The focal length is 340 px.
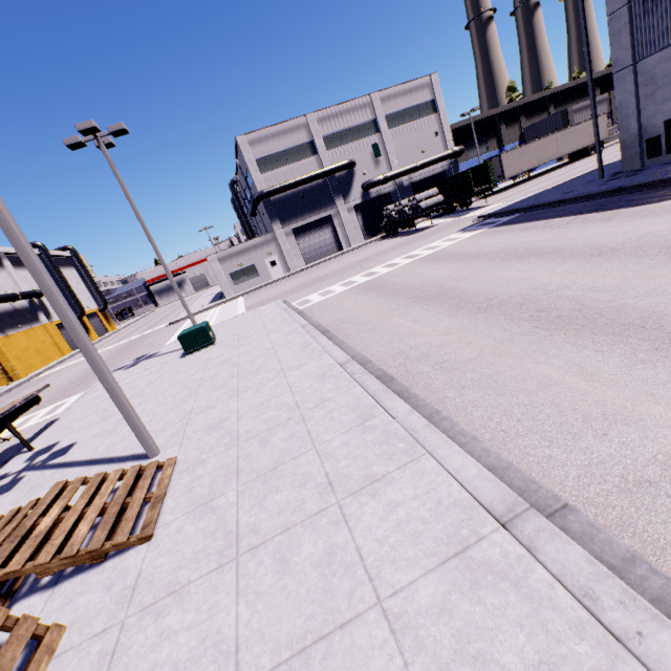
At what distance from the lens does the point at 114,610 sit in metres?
3.67

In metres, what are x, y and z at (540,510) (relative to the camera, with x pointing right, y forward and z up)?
(1.96, 3.20, -1.67)

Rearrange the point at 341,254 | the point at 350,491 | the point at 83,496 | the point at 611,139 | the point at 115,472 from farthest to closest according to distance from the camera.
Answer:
the point at 611,139
the point at 341,254
the point at 115,472
the point at 83,496
the point at 350,491

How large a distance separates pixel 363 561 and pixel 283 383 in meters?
5.19

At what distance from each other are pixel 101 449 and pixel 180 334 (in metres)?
7.28

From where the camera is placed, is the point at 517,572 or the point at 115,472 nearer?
the point at 517,572

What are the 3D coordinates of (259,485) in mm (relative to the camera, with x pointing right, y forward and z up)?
(-1078, 4758, -2134)

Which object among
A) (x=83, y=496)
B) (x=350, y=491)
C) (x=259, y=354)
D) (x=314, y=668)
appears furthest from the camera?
(x=259, y=354)

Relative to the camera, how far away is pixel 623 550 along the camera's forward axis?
2.67 m

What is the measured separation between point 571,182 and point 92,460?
95.0ft

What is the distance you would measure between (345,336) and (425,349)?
3455 millimetres

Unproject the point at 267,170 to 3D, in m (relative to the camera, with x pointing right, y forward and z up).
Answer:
(-7.44, 36.91, 18.16)

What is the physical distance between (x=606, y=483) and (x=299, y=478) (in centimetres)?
345

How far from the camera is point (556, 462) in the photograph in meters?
3.69

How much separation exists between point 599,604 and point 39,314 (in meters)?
60.3

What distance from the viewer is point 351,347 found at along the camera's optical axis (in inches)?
361

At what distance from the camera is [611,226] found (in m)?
11.0

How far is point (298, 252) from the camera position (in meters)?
39.4

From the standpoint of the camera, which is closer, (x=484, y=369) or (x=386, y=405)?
(x=386, y=405)

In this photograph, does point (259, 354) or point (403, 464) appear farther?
point (259, 354)

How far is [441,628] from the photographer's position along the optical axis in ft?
8.07

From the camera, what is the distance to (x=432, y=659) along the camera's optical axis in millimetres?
2316

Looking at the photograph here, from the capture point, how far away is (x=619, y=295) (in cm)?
664
